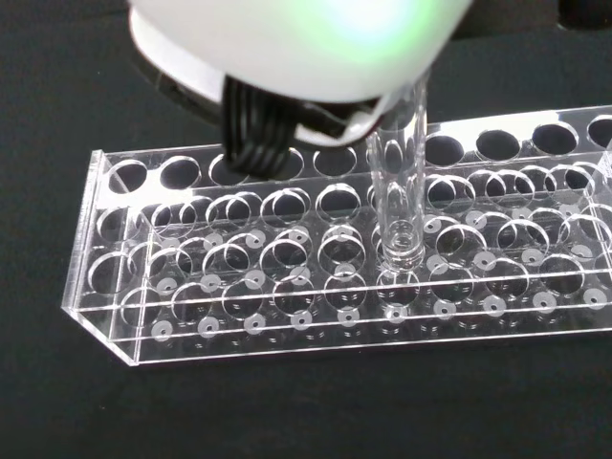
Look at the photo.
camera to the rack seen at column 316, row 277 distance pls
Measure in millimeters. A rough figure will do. 282 millimeters
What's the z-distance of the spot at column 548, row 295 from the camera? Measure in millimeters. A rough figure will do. 287 millimeters
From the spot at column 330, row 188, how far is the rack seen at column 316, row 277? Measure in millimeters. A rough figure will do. 46 millimeters
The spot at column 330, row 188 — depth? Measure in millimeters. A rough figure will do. 294 millimeters
